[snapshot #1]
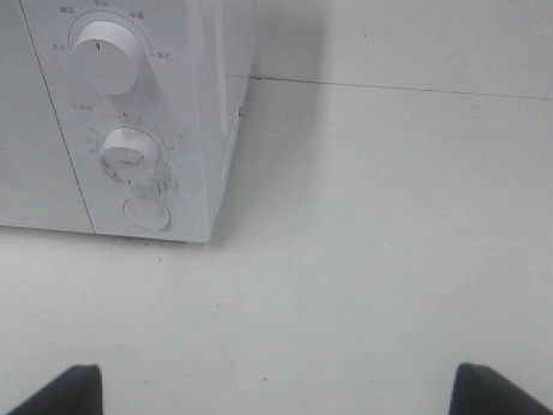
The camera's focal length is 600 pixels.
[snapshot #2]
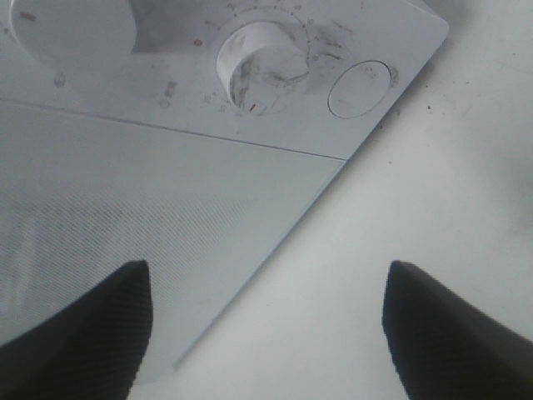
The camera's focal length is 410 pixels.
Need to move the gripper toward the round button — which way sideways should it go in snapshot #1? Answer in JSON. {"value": "left"}
